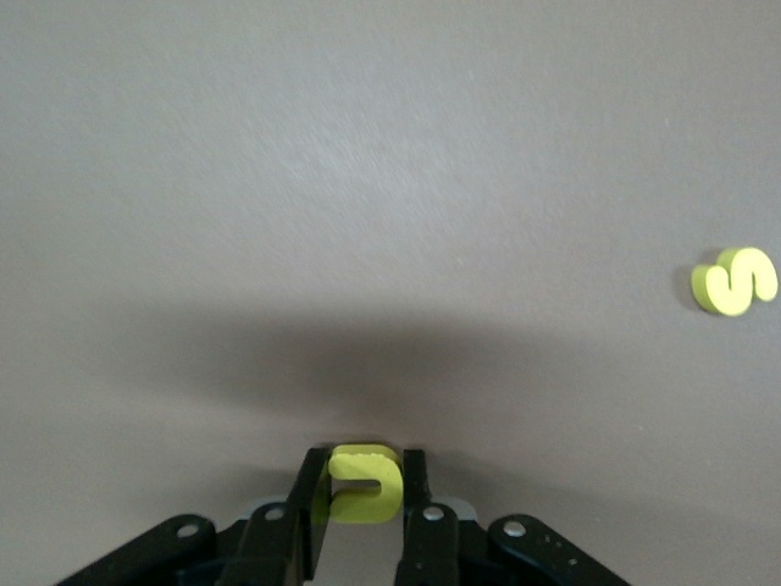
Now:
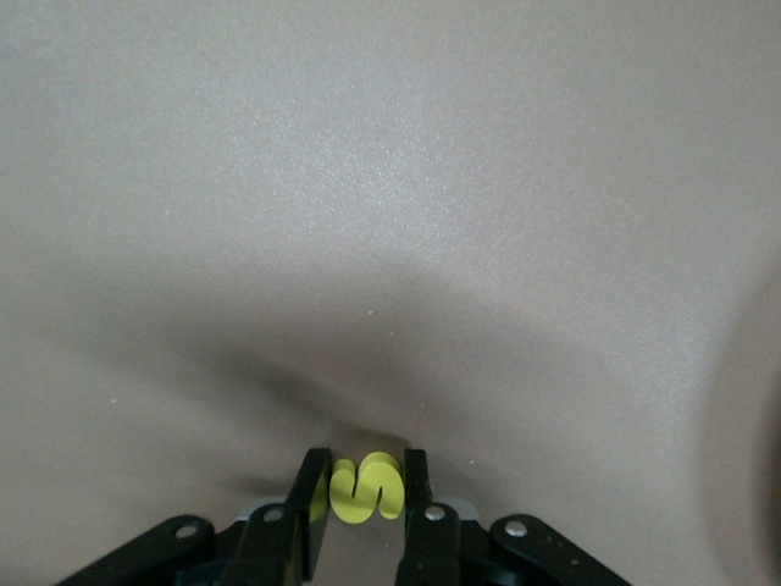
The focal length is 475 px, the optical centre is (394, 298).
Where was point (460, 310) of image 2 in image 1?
[750, 97]
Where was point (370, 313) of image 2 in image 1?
[667, 121]
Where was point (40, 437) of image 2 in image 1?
[402, 309]
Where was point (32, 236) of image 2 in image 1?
[358, 124]
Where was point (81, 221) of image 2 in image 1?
[397, 100]
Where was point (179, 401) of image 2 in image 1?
[516, 245]
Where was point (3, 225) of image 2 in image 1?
[333, 121]
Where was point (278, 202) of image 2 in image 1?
[565, 37]
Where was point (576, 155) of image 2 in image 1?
out of view
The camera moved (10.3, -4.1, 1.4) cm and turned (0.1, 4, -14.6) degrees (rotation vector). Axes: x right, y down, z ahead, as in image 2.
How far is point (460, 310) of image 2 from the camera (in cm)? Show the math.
Same point in image 1: (750, 97)
Lens distortion: small
Corrected for the turn = (750, 97) rotated by (-0.1, -4, 14.6) degrees = (737, 195)
Shift in x = 737 - 460 = 277 px
Pixels from centre = 737 - 394 = 343 px
Depth = (focal length * move right - pixels from centre * move ahead) / shift = (475 * 10.3 - 343 * 1.4) / 277 = (4892.5 - 480.2) / 277 = 4412.3 / 277 = 15.9 cm
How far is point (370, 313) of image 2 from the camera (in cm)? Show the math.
Same point in image 1: (667, 121)
Lens distortion: small
Corrected for the turn = (667, 121) rotated by (-0.1, -4, 14.6) degrees = (658, 196)
Shift in x = 658 - 370 = 288 px
Pixels from centre = 658 - 394 = 264 px
Depth = (focal length * move right - pixels from centre * move ahead) / shift = (475 * 10.3 - 264 * 1.4) / 288 = (4892.5 - 369.6) / 288 = 4522.9 / 288 = 15.7 cm
